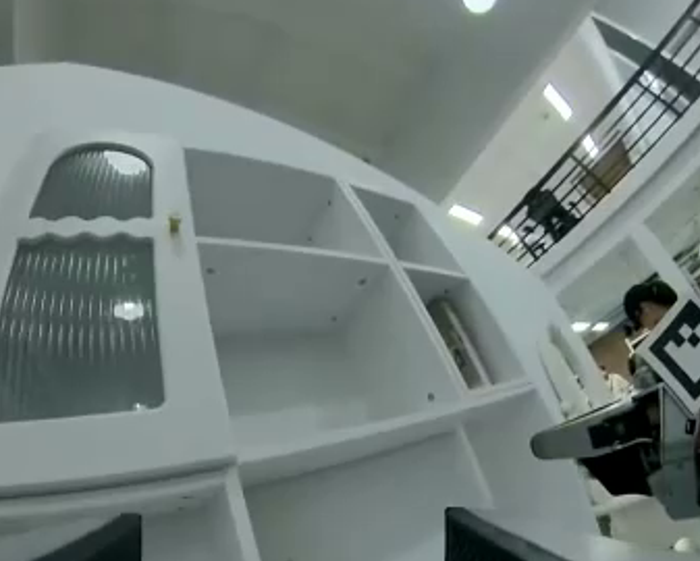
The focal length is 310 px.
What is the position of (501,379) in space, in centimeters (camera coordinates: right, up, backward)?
(37.9, -22.4, -72.4)

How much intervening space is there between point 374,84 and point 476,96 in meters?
1.575

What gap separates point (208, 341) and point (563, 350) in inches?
76.46

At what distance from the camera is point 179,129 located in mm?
1220

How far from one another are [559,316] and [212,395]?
2482 millimetres

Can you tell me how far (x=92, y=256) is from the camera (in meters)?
0.325

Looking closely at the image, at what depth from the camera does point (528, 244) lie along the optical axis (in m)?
4.634

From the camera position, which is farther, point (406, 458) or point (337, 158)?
point (337, 158)

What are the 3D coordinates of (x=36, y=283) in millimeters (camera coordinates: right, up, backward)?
(-354, 20, -261)

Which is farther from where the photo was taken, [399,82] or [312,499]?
[399,82]

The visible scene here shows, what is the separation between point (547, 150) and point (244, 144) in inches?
253.85

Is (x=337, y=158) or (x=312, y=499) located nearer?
(x=312, y=499)

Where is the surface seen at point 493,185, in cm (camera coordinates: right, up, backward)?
(280.5, 192.1, -622.2)

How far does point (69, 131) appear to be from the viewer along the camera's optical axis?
473 mm

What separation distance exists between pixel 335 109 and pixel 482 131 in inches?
92.37

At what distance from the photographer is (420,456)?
67.4cm

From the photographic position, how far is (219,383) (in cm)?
29.4

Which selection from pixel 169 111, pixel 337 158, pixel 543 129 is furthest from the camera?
pixel 543 129

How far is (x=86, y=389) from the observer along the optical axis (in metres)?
0.221

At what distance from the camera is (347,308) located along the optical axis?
74.1 cm

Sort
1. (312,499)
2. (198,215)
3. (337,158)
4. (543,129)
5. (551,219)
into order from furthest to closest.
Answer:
(543,129), (551,219), (337,158), (198,215), (312,499)

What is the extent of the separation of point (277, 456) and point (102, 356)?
0.213 metres

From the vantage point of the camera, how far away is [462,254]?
170.7cm
